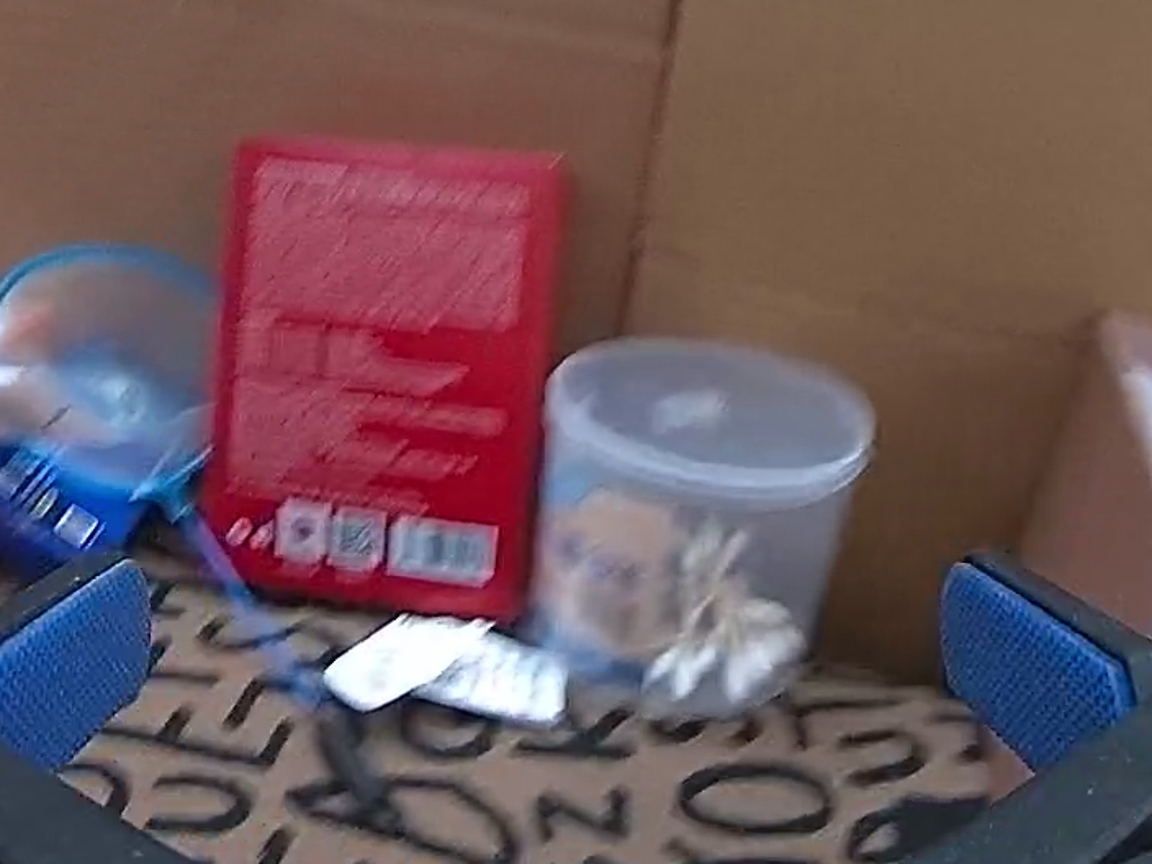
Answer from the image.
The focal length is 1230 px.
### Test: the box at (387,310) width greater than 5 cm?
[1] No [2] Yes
2

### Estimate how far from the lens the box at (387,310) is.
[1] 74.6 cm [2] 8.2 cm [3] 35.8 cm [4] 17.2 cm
3

